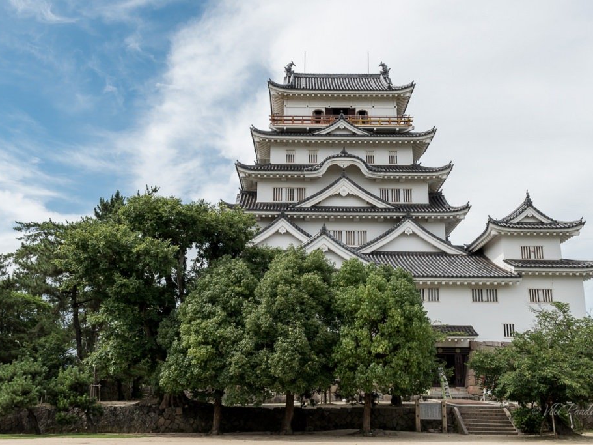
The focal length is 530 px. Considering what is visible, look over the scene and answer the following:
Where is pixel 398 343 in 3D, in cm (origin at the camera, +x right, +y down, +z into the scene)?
(348, 413, 1825)

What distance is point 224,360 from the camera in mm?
18086

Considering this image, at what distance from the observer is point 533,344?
19.4 m

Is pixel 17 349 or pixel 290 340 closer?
pixel 290 340

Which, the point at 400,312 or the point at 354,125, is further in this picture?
the point at 354,125

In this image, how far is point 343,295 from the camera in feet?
63.1

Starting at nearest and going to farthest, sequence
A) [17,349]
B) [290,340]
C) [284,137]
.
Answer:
1. [290,340]
2. [17,349]
3. [284,137]

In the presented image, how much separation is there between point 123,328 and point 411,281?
11.2m

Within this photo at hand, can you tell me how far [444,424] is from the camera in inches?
840

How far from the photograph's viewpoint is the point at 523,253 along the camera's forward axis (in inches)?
1176

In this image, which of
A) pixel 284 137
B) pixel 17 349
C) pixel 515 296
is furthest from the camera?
pixel 284 137

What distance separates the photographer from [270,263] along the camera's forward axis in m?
21.3

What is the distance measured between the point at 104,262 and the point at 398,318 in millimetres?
11006

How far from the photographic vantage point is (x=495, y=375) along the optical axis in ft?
67.6

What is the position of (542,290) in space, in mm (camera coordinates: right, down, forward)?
(13568, 3768, 29354)

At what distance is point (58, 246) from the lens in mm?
26542

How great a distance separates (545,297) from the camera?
29.3 m

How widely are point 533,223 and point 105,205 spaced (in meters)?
24.9

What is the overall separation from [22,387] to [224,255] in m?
8.83

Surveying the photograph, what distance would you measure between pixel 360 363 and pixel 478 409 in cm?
682

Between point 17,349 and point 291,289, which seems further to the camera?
point 17,349

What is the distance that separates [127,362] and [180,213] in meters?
5.93

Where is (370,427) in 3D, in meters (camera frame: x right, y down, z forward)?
(2.98, 8.19, 21.32)
